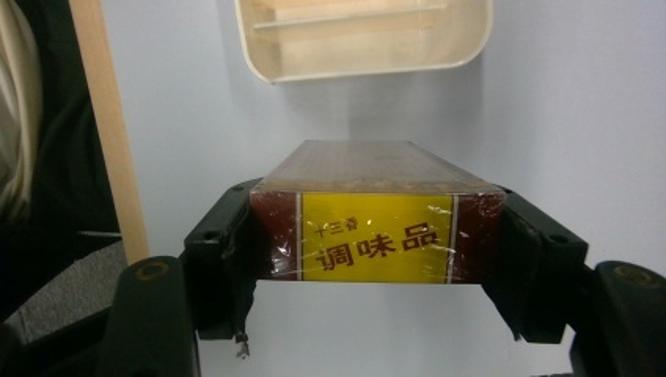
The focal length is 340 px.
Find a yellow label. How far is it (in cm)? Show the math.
Pixel: (376, 234)
Endpoints: (301, 236), (450, 239)
Size in pixels = √((450 − 301)² + (239 − 236)²) = 149 px
Physical size ≈ 3.1 cm
Depth = focal length × physical size ÷ size in pixels = 340 × 3.1 ÷ 149 = 7.1 cm
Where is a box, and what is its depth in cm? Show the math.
Pixel: (371, 212)
Endpoints: (252, 212), (500, 212)
Size in pixels = 500 − 252 = 248 px
Physical size ≈ 5.1 cm
Depth = focal length × physical size ÷ size in pixels = 340 × 5.1 ÷ 248 = 7.0 cm
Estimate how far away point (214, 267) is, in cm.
6.3
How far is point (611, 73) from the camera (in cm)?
28.0
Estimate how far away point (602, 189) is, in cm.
30.1
